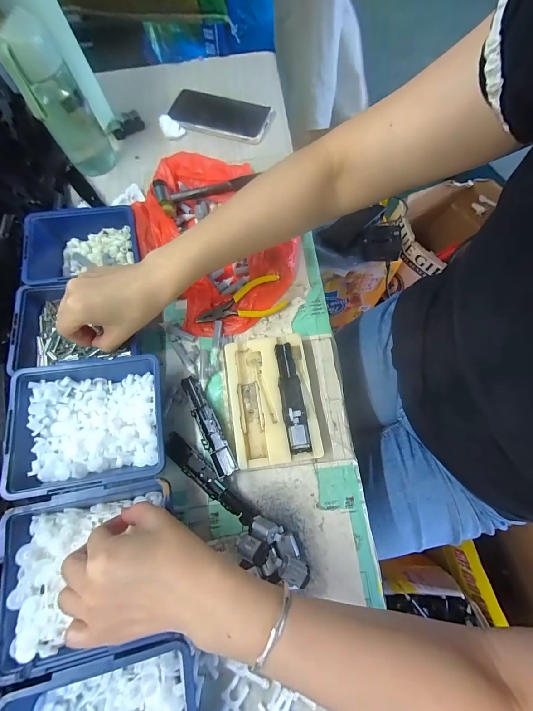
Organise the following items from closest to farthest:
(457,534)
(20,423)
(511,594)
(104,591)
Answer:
1. (104,591)
2. (20,423)
3. (457,534)
4. (511,594)

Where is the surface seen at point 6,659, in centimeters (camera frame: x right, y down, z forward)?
(-20.1, 23.5, 23.0)

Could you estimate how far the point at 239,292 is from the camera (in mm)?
374

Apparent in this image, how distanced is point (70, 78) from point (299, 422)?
0.513 metres

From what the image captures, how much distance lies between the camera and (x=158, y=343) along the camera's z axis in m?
0.370

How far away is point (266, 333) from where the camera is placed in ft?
1.215

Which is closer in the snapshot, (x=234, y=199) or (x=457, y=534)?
(x=234, y=199)

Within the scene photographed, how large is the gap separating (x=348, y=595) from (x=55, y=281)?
448 millimetres

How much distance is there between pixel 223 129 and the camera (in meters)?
0.490

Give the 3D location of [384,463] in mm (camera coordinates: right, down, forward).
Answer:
(155, 142, 391)

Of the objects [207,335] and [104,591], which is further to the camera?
[207,335]

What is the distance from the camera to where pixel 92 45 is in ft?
4.794

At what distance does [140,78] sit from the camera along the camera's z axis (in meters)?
0.517

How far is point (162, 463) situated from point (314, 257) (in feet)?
1.019

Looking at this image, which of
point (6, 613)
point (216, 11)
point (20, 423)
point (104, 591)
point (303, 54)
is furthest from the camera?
point (303, 54)

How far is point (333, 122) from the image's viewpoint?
3.851 feet

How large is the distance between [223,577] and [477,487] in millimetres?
312

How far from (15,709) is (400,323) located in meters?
0.519

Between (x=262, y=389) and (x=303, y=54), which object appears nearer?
(x=262, y=389)

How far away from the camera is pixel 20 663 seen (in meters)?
0.230

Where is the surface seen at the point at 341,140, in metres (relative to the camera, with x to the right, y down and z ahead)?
(0.066, -0.189, 0.262)

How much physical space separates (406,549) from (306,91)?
1346 mm

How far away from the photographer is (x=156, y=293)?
286 mm
